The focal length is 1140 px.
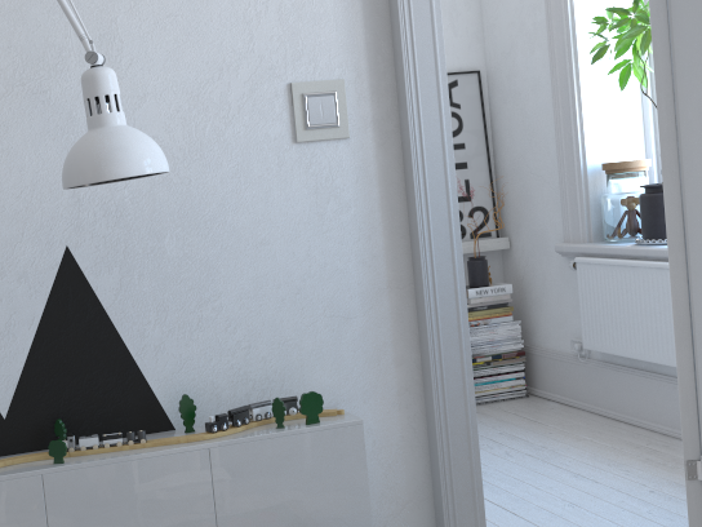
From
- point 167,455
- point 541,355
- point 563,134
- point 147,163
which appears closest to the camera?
point 147,163

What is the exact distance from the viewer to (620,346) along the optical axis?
4.76 m

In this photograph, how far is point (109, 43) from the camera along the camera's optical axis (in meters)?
2.33

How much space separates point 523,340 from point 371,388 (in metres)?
3.08

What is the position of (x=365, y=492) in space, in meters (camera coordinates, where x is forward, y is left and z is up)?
(2.37, -0.03, -0.47)

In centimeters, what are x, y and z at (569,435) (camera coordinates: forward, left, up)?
(472, -88, -70)

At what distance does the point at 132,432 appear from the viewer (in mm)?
2264

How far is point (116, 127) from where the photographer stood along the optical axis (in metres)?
2.07

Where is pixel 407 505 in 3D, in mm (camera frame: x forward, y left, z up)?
(2591, -125, -544)

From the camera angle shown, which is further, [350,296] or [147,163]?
[350,296]

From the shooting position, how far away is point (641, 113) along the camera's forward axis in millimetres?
5087

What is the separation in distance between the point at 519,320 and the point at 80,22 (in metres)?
3.75

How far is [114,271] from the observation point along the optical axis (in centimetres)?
235

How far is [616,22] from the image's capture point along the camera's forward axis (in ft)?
15.5

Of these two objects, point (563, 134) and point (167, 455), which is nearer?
point (167, 455)

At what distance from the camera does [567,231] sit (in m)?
5.16

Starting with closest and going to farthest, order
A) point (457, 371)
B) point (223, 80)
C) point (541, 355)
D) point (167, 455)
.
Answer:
point (167, 455)
point (223, 80)
point (457, 371)
point (541, 355)

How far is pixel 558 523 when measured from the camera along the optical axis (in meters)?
3.59

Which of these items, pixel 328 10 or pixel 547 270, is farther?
pixel 547 270

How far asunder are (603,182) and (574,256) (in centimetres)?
34

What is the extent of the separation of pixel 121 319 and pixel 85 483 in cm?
36

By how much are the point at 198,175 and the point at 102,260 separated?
27 cm

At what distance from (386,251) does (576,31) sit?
2738 mm
